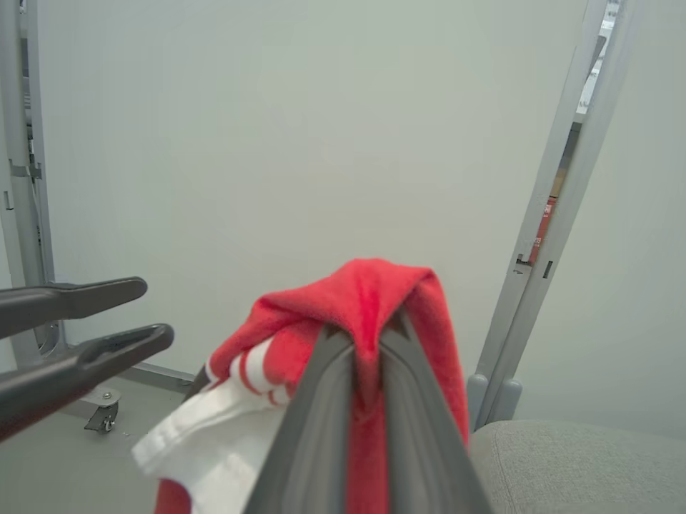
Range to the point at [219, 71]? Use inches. 24.2 inches.
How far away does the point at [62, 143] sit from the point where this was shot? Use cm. 69.9 centimeters.
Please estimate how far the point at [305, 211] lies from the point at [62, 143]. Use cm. 51.1 centimeters.
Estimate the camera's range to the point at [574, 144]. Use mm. 584 millimeters.
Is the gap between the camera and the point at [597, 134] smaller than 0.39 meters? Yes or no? No.
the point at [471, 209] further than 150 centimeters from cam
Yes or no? No.
